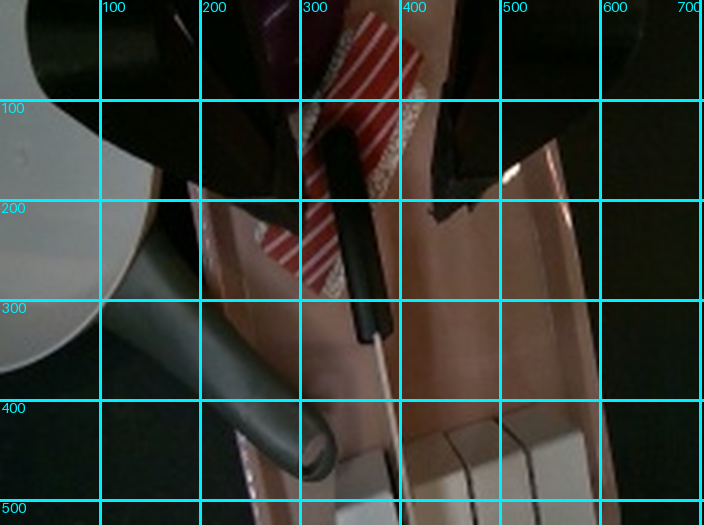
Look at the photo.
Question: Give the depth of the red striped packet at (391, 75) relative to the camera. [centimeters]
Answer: About 17.1cm.

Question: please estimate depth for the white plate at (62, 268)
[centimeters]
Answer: It's roughly 17.5cm from the lens.

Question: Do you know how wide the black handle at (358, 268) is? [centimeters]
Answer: I'd say 1.1cm.

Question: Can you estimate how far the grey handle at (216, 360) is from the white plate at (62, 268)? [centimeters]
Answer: It's about 6.4cm.

